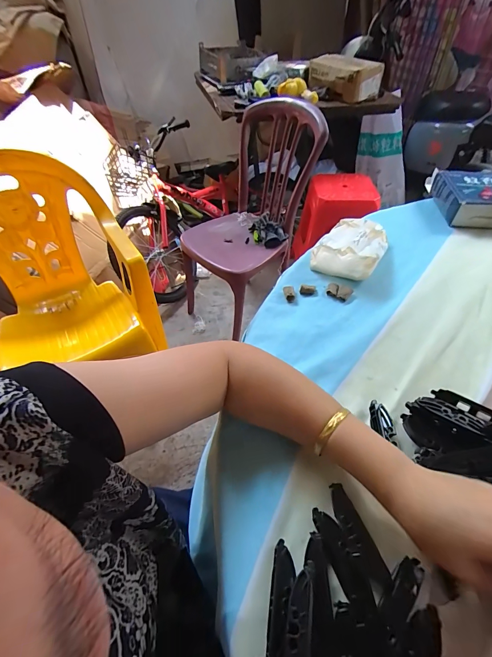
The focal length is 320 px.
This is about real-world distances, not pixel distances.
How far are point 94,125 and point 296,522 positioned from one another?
2271 mm

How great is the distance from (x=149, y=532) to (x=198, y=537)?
11.3cm

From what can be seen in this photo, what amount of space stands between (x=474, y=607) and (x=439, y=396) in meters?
0.190

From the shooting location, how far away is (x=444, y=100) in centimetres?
191.7

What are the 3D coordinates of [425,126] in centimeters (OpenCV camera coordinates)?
(113.8, -127.9, 201.5)

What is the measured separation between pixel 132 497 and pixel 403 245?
23.37 inches

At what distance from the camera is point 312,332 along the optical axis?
1.487ft

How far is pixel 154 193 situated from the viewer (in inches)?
72.11

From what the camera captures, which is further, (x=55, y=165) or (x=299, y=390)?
(x=55, y=165)

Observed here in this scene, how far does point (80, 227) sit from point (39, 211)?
484 mm

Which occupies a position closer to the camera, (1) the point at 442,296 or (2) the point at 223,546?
(2) the point at 223,546

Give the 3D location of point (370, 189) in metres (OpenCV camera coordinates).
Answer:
(0.599, -0.668, 1.534)

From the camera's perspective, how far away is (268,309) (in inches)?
19.21

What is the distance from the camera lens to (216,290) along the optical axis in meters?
1.868

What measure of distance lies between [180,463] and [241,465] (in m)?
0.917

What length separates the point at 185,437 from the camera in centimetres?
120.7

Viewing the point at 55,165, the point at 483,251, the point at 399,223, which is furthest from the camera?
the point at 55,165

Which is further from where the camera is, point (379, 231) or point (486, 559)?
point (379, 231)

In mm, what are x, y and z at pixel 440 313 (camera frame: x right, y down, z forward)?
(287, -22, 470)

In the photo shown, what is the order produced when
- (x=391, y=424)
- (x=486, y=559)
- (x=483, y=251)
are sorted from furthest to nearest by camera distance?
(x=483, y=251), (x=391, y=424), (x=486, y=559)

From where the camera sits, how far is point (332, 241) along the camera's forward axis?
1.840ft

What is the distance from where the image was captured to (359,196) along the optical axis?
1.502m

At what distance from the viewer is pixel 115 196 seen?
1771mm
